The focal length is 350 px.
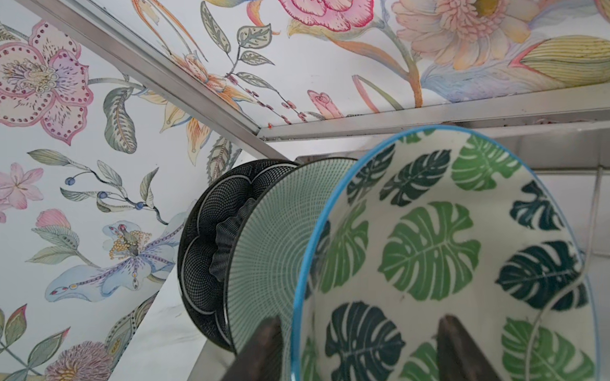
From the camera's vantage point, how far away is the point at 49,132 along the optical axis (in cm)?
59.5

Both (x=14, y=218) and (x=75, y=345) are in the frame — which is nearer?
(x=14, y=218)

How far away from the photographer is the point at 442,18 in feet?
0.812

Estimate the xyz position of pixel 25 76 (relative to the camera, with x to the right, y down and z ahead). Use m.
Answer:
(-0.413, -0.164, 0.572)

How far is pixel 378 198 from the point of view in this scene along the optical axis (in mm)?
147

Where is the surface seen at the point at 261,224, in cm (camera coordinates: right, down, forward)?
(-1.9, 1.4, 17.4)

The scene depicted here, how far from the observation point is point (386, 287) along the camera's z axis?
6.06 inches

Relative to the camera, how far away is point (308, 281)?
10.0 centimetres

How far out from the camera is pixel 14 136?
0.576m

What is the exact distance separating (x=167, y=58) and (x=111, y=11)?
100 millimetres

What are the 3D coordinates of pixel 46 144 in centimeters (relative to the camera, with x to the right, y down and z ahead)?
(-39.0, -7.2, 59.5)

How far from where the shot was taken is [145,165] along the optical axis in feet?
2.185

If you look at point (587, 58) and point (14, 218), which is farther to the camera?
point (14, 218)

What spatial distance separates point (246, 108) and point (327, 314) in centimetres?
57.4

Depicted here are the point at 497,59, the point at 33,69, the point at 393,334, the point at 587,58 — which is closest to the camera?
the point at 393,334

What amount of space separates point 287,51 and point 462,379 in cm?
39.5

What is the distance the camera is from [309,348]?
0.356ft

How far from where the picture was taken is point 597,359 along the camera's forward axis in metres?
0.126

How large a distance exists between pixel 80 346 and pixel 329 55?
593mm

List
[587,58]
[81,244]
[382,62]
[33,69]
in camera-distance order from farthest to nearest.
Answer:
[81,244]
[33,69]
[382,62]
[587,58]

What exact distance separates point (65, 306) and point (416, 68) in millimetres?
633

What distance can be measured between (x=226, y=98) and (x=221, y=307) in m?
0.495
